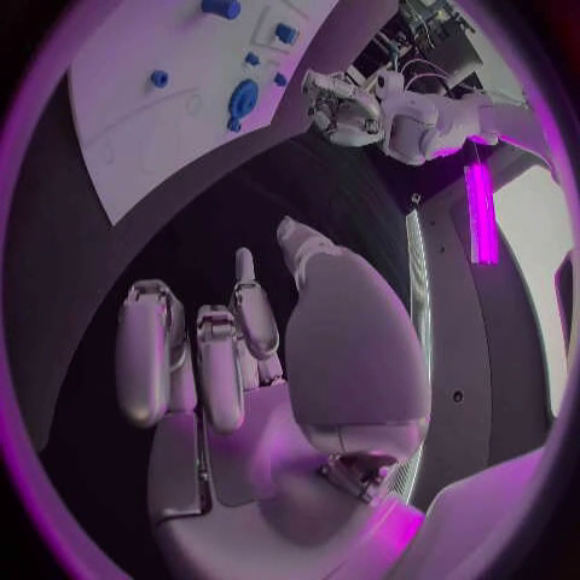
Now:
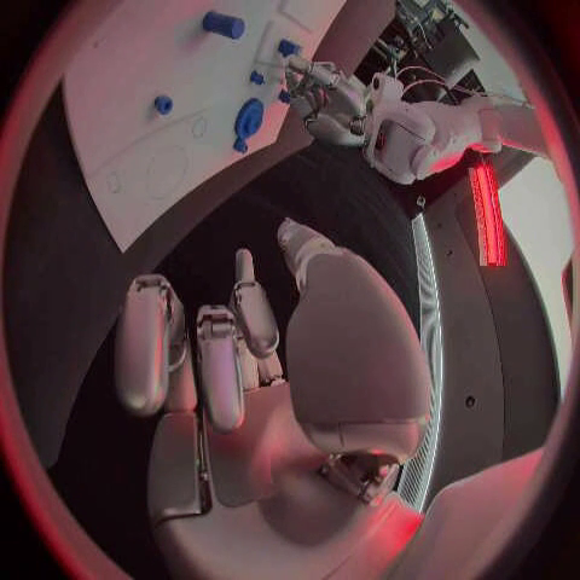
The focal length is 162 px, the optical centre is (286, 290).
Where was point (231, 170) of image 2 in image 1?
[224, 150]
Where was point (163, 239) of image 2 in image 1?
[154, 215]
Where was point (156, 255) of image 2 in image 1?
[147, 231]
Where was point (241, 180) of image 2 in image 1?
[234, 161]
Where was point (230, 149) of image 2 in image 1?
[223, 127]
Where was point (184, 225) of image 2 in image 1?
[175, 202]
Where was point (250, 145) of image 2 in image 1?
[244, 125]
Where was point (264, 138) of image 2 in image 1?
[258, 119]
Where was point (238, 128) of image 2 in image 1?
[232, 107]
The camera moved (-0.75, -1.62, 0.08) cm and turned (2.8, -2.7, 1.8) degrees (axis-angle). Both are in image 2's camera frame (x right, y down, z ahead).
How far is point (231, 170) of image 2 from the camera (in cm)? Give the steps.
Match in image 1: (224, 150)
Lens distortion: too large to triangulate
Depth by eye ≈ 30.5 cm
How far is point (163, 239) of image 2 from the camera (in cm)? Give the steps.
Match in image 1: (154, 215)
Lens distortion: too large to triangulate
Depth by eye ≈ 23.7 cm
